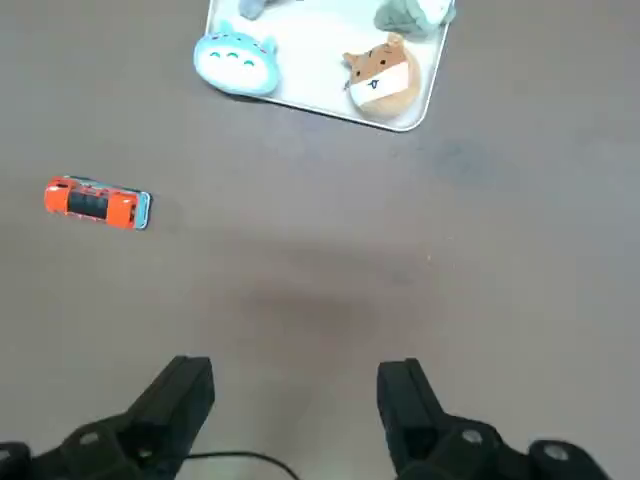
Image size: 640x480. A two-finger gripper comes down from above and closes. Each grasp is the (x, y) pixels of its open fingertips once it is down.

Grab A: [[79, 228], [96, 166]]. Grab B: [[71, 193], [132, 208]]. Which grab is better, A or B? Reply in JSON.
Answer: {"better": "A", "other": "too_narrow"}

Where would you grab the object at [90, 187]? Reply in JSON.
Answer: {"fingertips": [[98, 223], [105, 178]]}

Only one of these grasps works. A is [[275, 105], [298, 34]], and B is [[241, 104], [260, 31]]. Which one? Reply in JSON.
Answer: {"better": "B", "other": "slips"}

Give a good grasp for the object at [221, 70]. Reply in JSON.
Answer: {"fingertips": [[232, 99], [247, 30]]}

